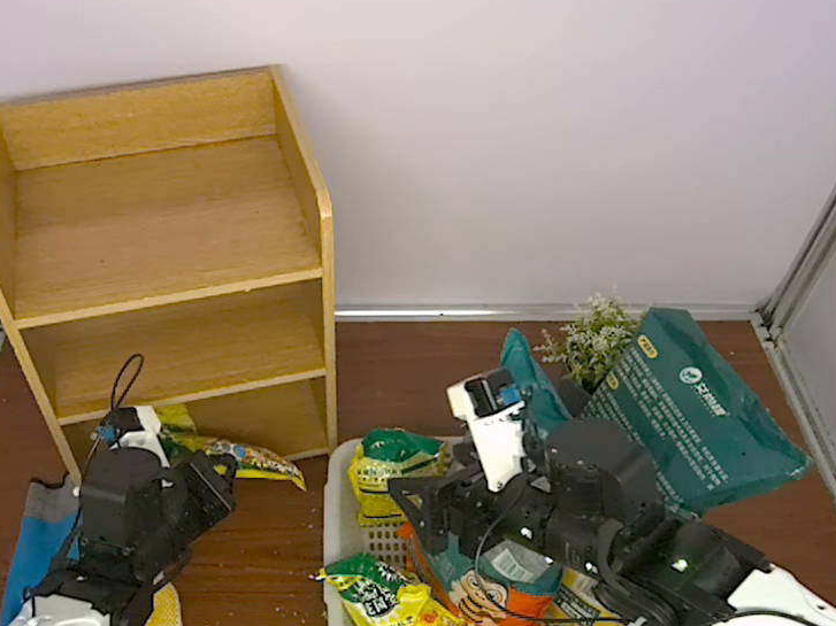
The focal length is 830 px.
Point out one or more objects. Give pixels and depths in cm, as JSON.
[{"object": "artificial green plant", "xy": [589, 346], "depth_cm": 96.7}]
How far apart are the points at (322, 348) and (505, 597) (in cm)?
32.6
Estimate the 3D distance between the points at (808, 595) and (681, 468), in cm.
24.2
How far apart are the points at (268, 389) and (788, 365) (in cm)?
80.7
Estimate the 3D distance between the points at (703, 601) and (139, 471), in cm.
43.2
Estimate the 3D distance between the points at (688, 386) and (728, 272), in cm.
52.5
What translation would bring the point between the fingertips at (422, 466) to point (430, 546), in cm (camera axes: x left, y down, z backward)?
0.2, 5.7, 8.2
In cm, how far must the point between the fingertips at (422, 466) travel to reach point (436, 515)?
10.2
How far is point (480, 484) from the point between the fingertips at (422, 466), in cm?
10.6
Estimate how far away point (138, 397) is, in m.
0.934
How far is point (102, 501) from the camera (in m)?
0.659
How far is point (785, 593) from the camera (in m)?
0.530
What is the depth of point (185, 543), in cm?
76.8
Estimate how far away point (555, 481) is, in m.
0.578
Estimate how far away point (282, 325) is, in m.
0.990
